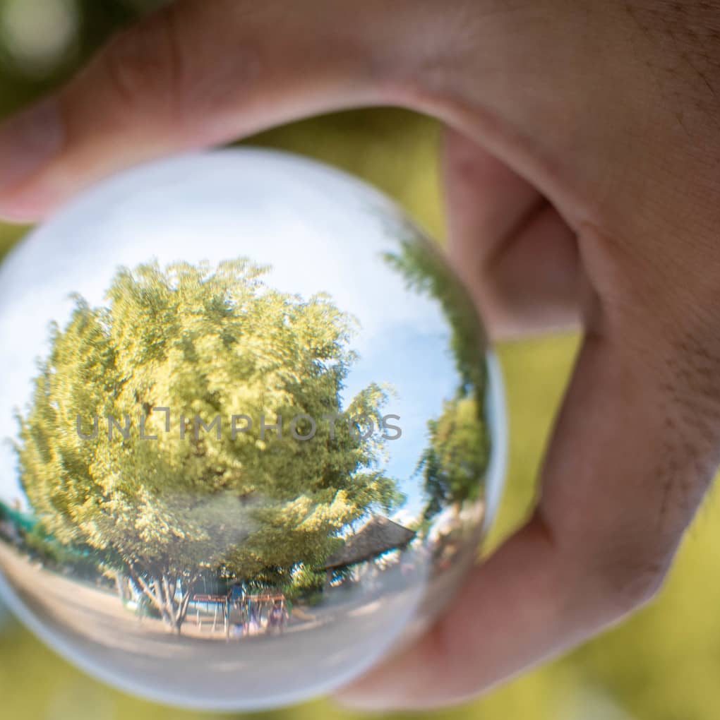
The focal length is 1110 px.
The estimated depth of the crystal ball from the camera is 150 mm.
